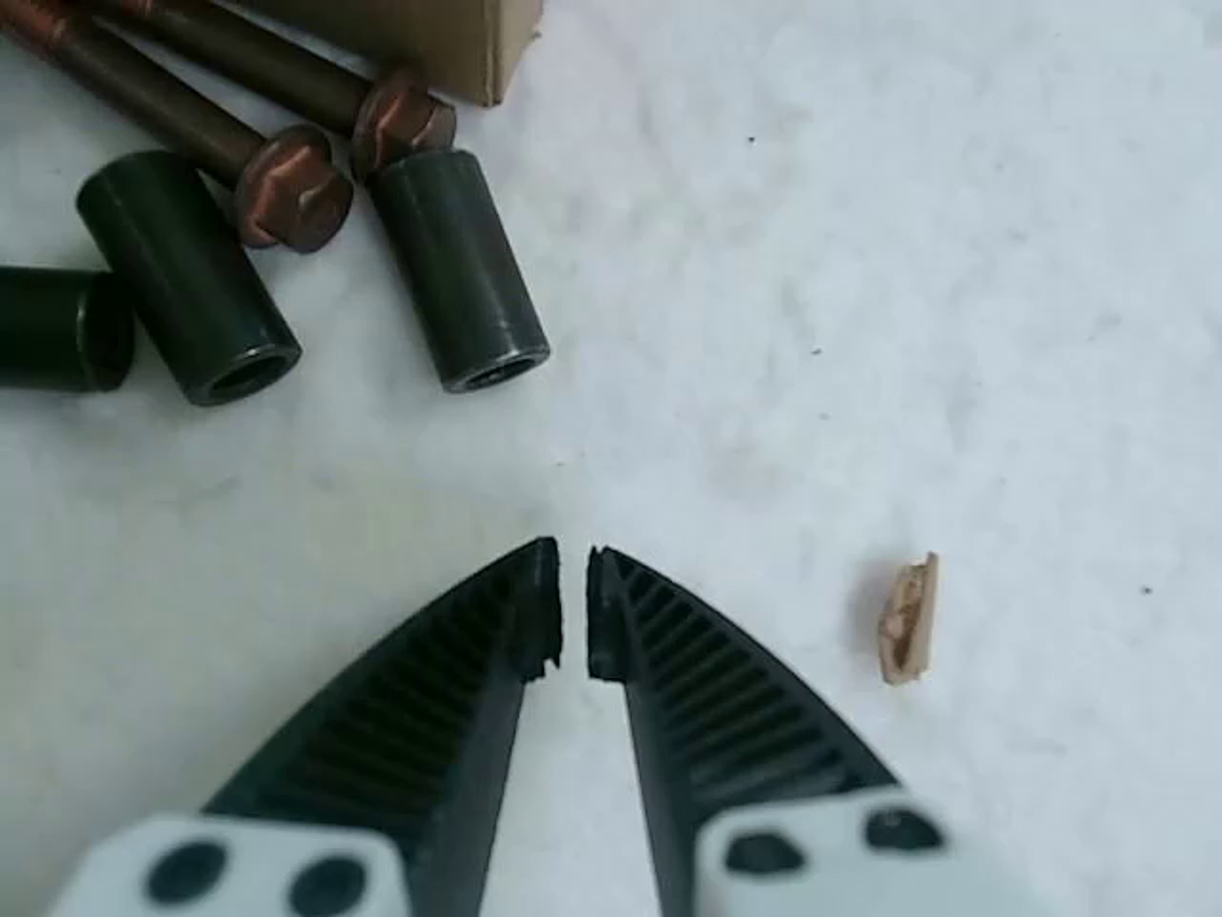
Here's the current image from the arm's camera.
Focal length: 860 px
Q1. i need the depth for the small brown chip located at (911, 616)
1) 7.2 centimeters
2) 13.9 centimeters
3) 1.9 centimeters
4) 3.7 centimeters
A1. 2)

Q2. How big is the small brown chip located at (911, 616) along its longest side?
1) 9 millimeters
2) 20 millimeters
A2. 2)

